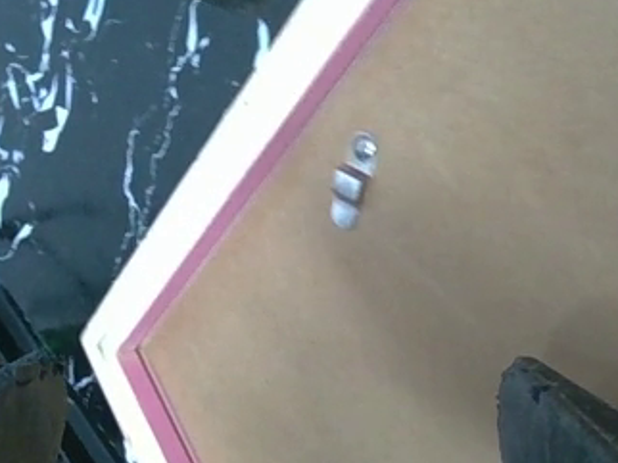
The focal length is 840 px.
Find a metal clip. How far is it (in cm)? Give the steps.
Pixel: (354, 171)
Edge pixels: (336, 226), (367, 133)
Span in pixels = sqrt((367 - 336)^2 + (226 - 133)^2) = 98 px
Physical span: about 2.3 cm
Depth = focal length * physical span / span in pixels = 840 * 2.3 / 98 = 19.7 cm
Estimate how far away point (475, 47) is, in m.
0.164
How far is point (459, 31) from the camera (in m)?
0.166
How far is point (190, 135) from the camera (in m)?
0.247
